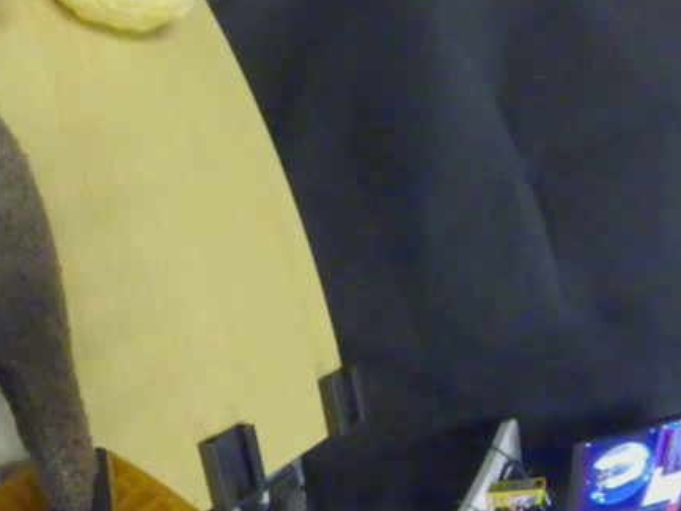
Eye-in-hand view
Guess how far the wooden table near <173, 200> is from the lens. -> 44.0 cm from the camera.
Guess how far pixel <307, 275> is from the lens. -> 56.0 cm from the camera.
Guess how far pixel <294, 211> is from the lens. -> 57.7 cm from the camera.
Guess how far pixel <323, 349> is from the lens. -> 54.9 cm from the camera.
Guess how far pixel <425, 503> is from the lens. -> 118.3 cm from the camera.
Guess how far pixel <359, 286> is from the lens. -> 111.6 cm from the camera.
